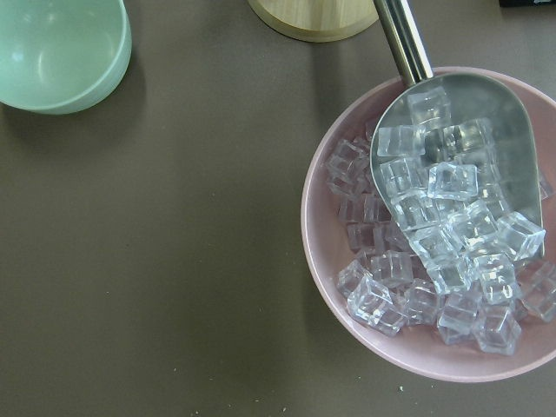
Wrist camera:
point (325, 356) distance from lens: 13 in
Distance (point (126, 345), point (325, 356)): 7 in
3D distance between point (346, 391) and point (72, 215): 11 in
